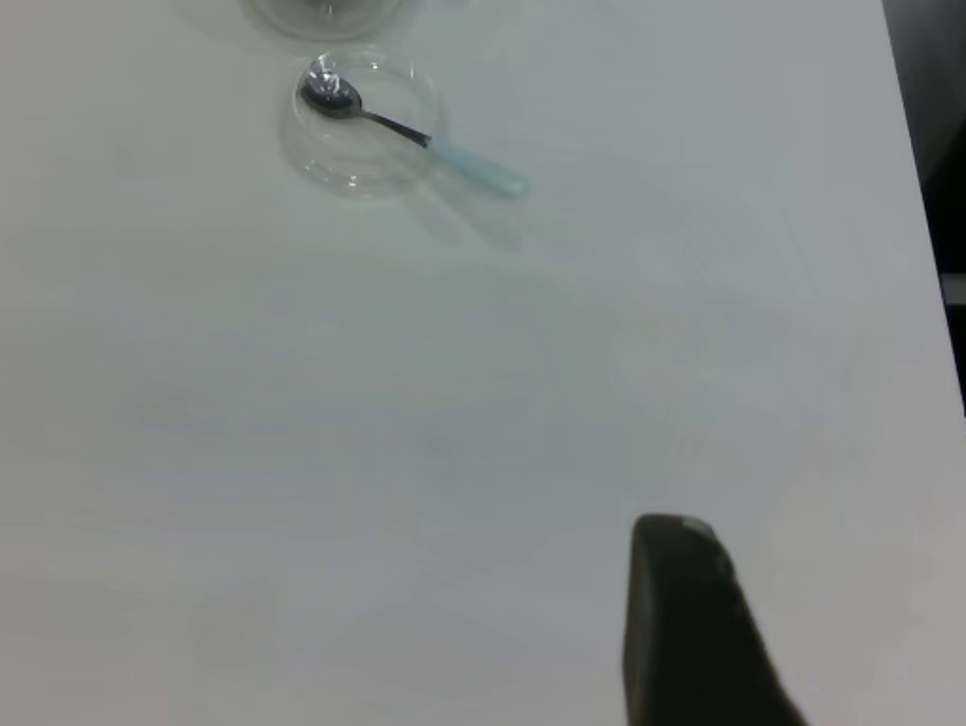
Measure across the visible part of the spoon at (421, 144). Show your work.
Actual span ~ 12.5 cm
Edges: (306, 81), (517, 197)
Span in the image = sqrt((517 - 306)**2 + (197 - 81)**2) = 241 px
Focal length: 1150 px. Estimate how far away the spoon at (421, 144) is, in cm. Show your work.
Depth = focal length * actual span / span in the image = 1150 * 12.5 / 241 = 59.6 cm
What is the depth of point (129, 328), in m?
0.518
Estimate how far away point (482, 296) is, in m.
0.541
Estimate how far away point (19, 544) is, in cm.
46.4
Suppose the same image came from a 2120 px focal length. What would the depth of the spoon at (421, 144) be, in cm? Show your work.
Depth = focal length * actual span / span in the image = 2120 * 12.5 / 241 = 110.0 cm
